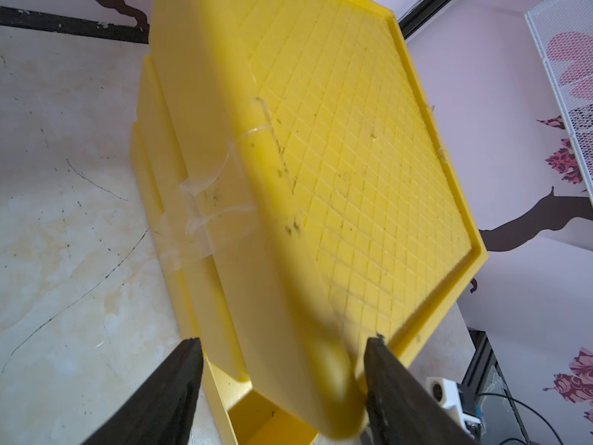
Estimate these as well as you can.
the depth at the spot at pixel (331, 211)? 4.6 inches
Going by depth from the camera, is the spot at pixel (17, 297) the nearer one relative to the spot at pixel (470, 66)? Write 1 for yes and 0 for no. 1
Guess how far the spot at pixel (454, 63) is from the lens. 23.6 inches
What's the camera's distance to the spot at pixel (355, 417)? 3.6 inches
